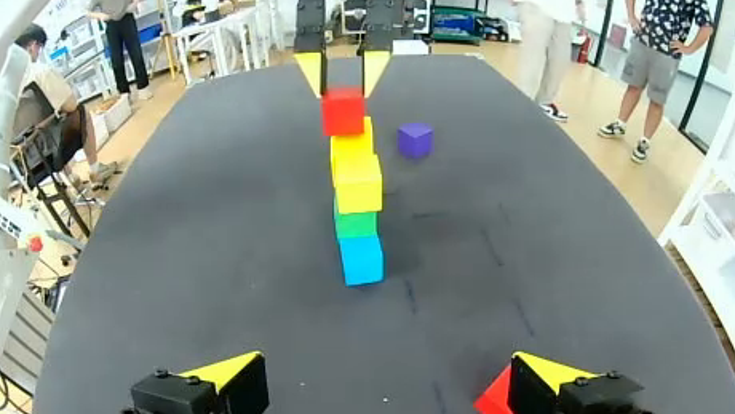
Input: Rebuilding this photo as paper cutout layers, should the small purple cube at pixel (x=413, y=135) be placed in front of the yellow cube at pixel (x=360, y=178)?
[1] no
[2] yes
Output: [1]
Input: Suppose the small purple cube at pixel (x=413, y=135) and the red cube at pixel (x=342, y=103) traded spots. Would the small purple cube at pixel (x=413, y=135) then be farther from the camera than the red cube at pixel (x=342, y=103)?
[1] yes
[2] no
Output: [2]
